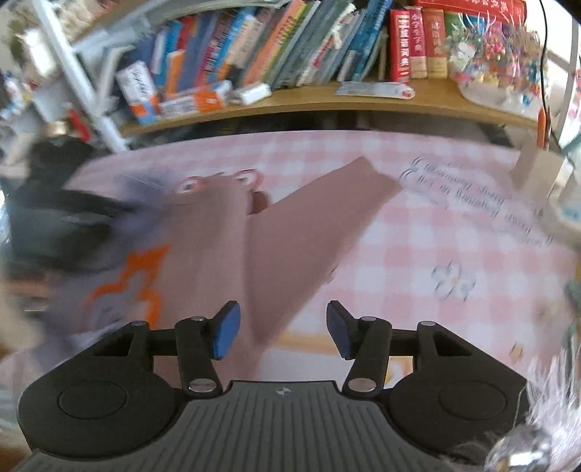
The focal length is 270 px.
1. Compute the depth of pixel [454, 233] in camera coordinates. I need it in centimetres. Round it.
Around 24 centimetres.
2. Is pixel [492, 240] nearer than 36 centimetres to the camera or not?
yes
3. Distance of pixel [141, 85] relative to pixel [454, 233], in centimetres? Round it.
About 61 centimetres apart.
